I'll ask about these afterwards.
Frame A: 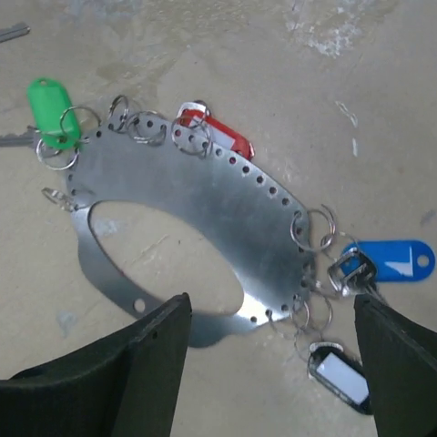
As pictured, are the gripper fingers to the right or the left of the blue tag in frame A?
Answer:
left
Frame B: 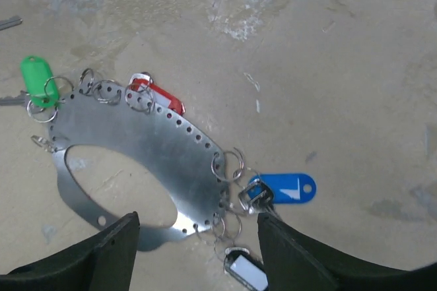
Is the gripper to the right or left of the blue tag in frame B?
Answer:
left
